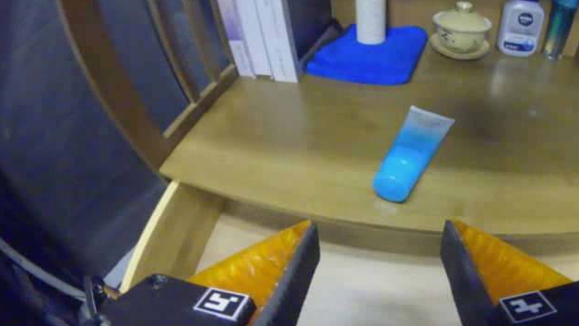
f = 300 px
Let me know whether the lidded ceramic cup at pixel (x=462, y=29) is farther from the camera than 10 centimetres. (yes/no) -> Yes.
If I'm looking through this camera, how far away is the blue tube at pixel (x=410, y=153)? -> 21.8 centimetres.
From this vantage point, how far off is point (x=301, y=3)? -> 32.4 centimetres.
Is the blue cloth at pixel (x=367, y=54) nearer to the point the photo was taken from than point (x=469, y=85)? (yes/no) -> No.
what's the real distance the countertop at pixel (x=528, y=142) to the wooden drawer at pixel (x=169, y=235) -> 39.1 centimetres.
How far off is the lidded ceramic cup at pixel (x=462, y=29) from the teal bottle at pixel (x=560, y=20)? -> 17.5 centimetres.
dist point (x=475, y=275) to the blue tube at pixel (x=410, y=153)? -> 14.7 centimetres.
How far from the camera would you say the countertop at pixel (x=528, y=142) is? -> 21.5 centimetres.
